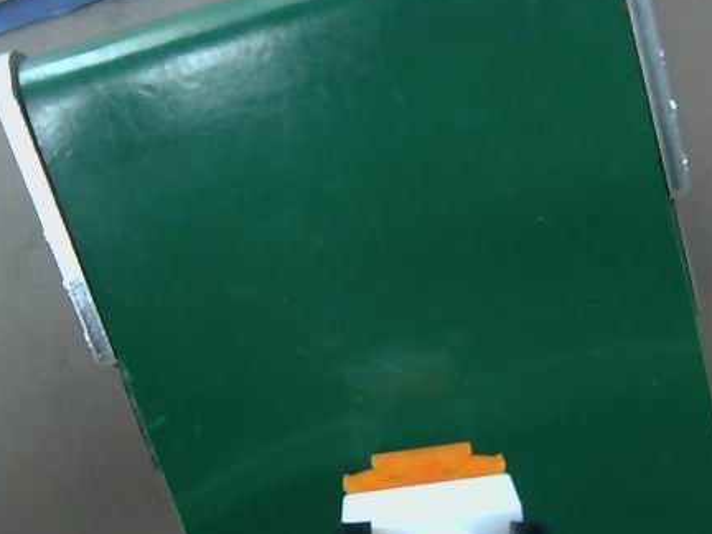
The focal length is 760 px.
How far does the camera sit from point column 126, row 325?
It's roughly 20 centimetres from the lens.
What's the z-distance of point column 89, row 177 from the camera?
Estimated at 19 centimetres.
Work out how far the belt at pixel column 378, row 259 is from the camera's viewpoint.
About 20 centimetres from the camera.
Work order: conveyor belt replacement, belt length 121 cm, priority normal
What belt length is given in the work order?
The work order gives a belt length of 121 cm.
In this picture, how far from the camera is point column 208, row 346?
Looks like 20 centimetres.
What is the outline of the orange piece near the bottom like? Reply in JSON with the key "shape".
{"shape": "stepped, with a raised flat middle and lower ends"}
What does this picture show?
It shows a green belt-like surface seen from above, with an orange piece and a white part at the bottom edge.
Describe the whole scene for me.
A smooth, shiny green surface that looks like a conveyor belt fills most of the view, with pale or metallic strips along parts of its sides. At the bottom, an orange piece with a stepped edge sits next to a white part, with dark bits at its lower corners. Plain grey-brown areas show on either side.
